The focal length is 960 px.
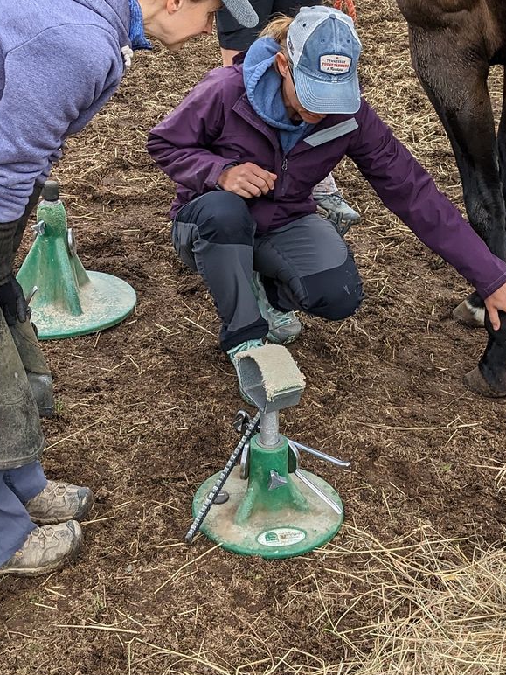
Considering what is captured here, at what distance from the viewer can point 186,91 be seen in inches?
223

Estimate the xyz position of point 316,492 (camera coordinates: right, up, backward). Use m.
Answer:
(0.18, -0.41, -2.70)

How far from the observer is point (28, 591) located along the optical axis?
97.3 inches

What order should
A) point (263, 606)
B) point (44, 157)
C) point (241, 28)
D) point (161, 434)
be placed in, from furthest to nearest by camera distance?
point (241, 28) > point (161, 434) > point (263, 606) > point (44, 157)

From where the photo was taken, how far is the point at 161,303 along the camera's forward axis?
3.67 metres

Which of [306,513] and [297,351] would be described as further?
[297,351]

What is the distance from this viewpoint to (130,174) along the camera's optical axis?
4.68 metres

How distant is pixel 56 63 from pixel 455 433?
1.71 meters

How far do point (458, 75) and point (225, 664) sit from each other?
1939 mm

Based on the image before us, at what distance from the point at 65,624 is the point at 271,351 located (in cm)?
78

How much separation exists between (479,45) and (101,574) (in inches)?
77.3

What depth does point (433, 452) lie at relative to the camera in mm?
2911

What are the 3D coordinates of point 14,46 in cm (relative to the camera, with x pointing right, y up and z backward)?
(-49, 59, -192)

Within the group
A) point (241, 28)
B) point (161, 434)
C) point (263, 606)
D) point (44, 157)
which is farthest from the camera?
point (241, 28)

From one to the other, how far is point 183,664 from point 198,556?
34cm

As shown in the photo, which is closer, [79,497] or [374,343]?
[79,497]

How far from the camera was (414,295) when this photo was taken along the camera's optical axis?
12.2 ft

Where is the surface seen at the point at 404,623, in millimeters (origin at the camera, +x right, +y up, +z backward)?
(341, -630, -2256)

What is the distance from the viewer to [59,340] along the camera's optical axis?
3450 mm

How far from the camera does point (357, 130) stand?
2.76m

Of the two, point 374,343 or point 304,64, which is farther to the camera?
point 374,343

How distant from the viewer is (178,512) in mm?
2701

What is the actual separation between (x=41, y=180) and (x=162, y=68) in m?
4.12
